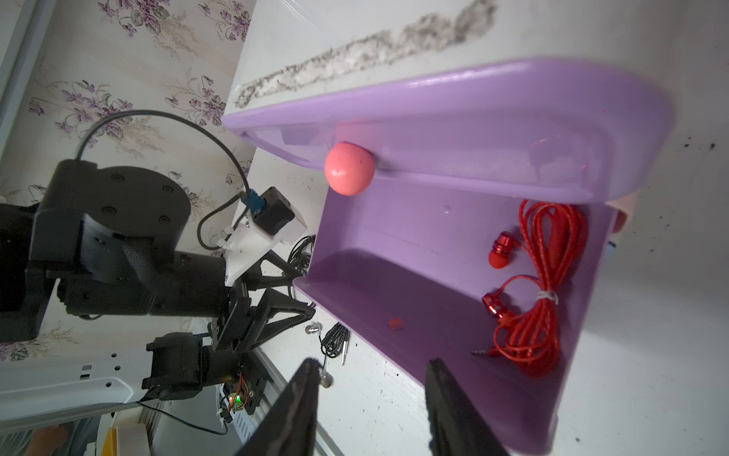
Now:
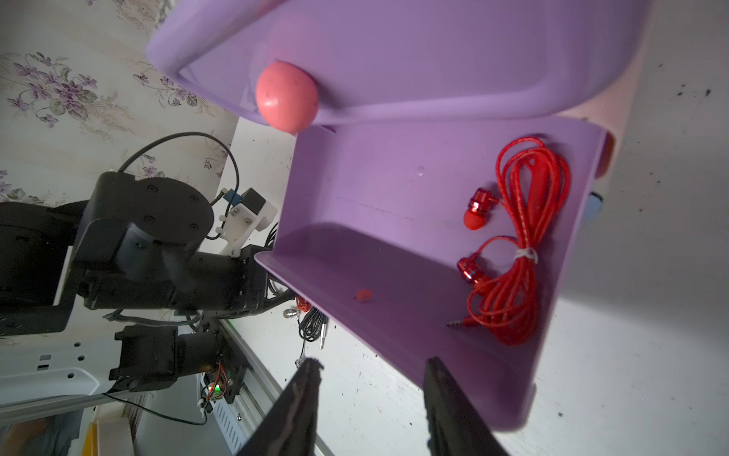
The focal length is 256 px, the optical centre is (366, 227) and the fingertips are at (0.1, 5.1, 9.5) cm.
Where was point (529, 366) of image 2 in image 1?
[553, 398]
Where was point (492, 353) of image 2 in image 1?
[516, 383]
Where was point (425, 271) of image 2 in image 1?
[451, 301]
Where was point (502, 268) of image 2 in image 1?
[525, 305]
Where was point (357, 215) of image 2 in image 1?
[385, 245]
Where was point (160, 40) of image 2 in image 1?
[239, 115]
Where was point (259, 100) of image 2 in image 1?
[327, 170]
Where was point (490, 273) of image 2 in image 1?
[513, 309]
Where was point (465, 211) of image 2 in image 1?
[489, 252]
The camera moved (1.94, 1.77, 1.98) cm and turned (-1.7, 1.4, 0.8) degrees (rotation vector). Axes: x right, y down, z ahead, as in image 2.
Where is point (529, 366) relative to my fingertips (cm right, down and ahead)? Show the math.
Same point in image 1: (553, 398)
Lens distortion: small, but non-square pixels can throw off triangulation
Estimated depth ≈ 11.1 cm
Right of the camera ≈ 7.1 cm
Down from the camera ≈ 5.7 cm
Offset = (right, down, depth) - fingertips = (7.1, 5.7, 11.1) - (0.1, 5.1, 9.5) = (7.0, 0.6, 1.6) cm
Between the fingers? no
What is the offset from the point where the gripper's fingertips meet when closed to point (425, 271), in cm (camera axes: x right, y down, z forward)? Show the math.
Same point in image 1: (451, 301)
Lens distortion: small, but non-square pixels can throw off triangulation
Estimated depth ≈ 17.3 cm
Right of the camera ≈ 3.9 cm
Down from the camera ≈ 2.8 cm
Offset = (right, down, depth) - fingertips = (3.9, 2.8, 17.3) - (0.1, 5.1, 9.5) = (3.8, -2.3, 7.8) cm
Between the fingers? no
